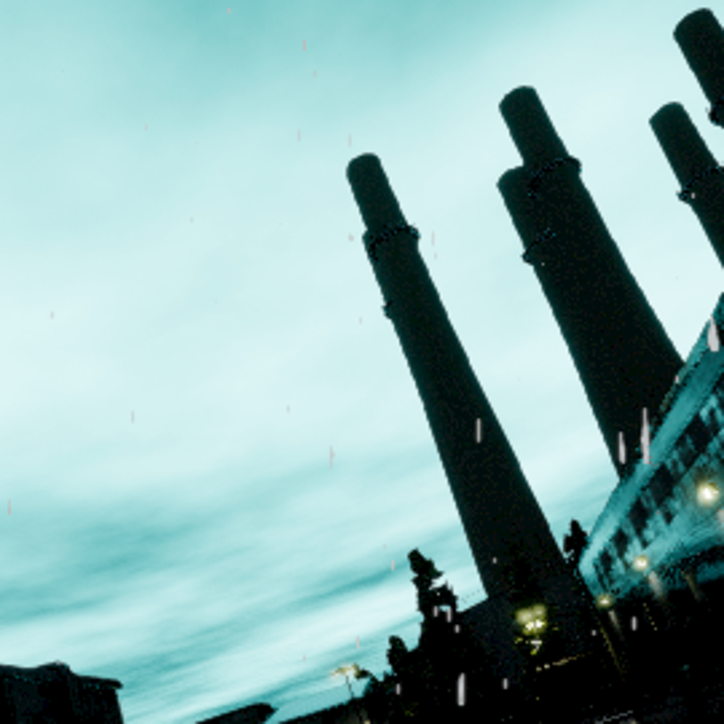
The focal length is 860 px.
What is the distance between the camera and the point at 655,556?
27696 mm

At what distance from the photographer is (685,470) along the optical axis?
75.5 ft

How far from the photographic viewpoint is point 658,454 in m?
24.2

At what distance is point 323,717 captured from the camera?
7159 centimetres
